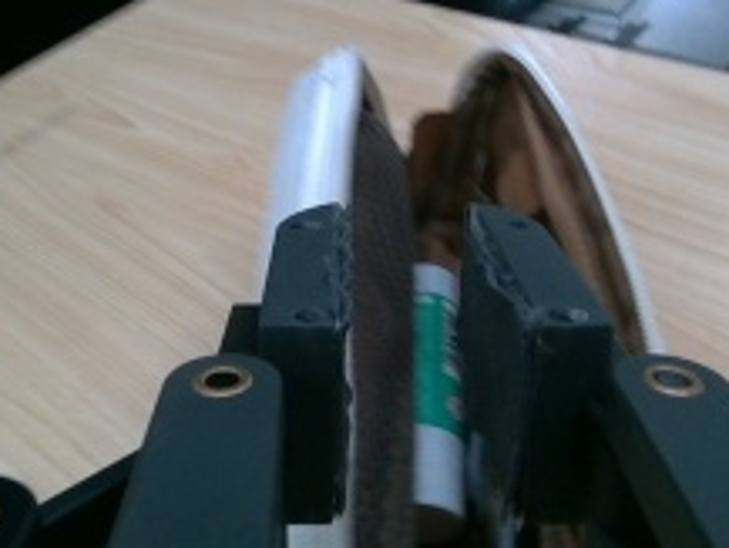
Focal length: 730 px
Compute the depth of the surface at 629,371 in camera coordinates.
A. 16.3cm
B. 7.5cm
B.
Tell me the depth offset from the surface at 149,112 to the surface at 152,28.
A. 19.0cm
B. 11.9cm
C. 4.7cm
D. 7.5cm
D.
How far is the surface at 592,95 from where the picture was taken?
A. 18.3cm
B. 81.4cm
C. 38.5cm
C.
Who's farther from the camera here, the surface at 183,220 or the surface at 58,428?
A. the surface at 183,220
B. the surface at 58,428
A.
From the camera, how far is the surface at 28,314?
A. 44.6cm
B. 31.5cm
B.
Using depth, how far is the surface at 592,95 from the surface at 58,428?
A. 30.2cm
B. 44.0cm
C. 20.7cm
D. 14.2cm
A.
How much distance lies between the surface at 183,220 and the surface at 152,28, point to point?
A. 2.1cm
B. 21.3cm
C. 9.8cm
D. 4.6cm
B.
